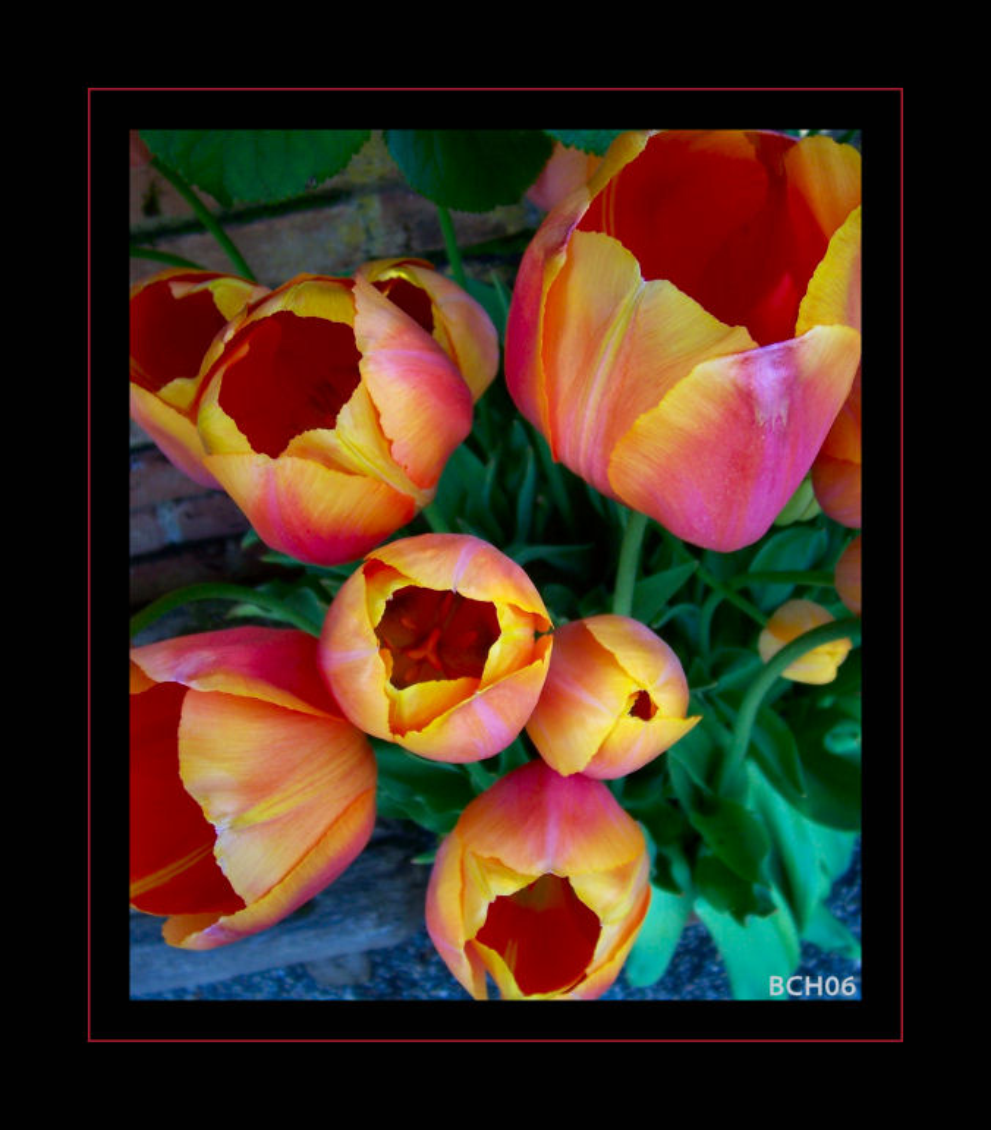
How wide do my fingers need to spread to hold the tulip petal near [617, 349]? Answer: About 3.6 centimetres, judging by the image.
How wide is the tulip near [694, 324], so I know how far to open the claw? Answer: 6.2 centimetres, roughly.
